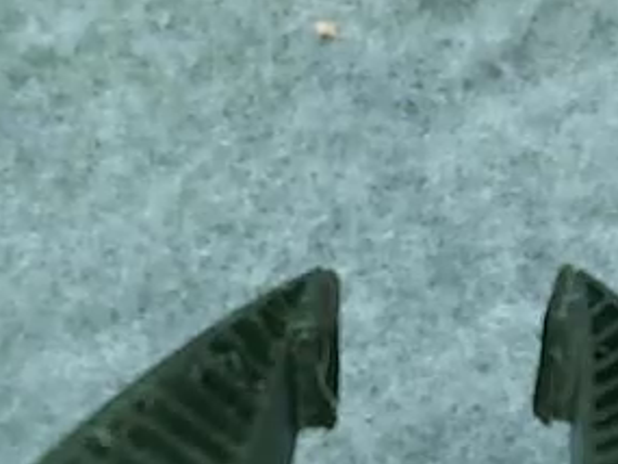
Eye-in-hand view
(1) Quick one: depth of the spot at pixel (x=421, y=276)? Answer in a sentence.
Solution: It's about 146 mm away.
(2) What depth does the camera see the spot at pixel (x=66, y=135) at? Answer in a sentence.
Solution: I'd estimate 152 mm.
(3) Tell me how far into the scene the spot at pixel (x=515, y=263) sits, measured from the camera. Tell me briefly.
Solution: Roughly 143 mm.
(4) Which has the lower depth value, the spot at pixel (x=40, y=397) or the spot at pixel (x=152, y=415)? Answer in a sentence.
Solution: The spot at pixel (x=152, y=415) is nearer.
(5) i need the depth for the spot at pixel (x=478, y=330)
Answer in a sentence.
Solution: It's 145 mm away.
